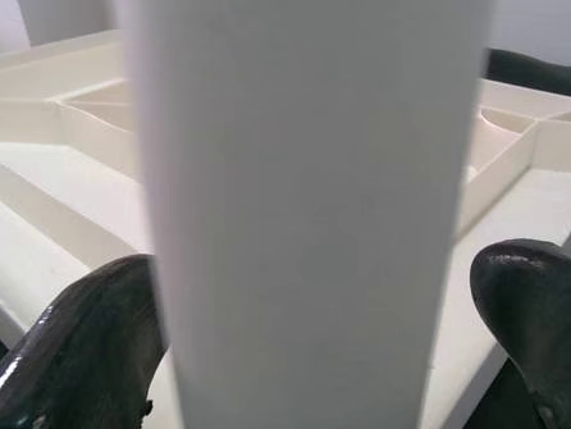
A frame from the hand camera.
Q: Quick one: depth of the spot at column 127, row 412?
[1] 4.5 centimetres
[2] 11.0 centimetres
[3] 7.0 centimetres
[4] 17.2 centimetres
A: [3] 7.0 centimetres
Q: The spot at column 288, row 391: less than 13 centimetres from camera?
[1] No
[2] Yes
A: [2] Yes
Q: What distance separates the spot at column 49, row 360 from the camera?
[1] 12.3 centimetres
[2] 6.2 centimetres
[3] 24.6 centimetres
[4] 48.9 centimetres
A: [2] 6.2 centimetres
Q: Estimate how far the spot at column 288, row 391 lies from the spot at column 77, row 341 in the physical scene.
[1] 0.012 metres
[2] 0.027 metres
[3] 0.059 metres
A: [2] 0.027 metres
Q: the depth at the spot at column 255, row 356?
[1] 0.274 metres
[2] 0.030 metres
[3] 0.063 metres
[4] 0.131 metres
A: [3] 0.063 metres
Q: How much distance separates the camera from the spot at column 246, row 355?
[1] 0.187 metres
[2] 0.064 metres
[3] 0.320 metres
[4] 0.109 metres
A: [2] 0.064 metres
